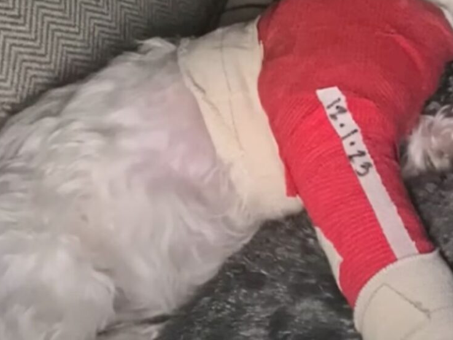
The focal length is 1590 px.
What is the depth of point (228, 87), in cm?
120.0
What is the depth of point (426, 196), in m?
1.110
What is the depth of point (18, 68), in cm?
120.6
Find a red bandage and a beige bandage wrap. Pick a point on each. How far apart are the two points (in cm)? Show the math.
Red bandage: at (353, 105), depth ≈ 113.6 cm
Beige bandage wrap: at (239, 115), depth ≈ 119.6 cm
Gap in the image plane ≈ 8.5 cm
Depth gap = 119.6 - 113.6 = 6.0 cm
Distance = sqrt(gap in the image plane^2 + depth gap^2) = sqrt(8.5^2 + 6.0^2) = 10.4 cm
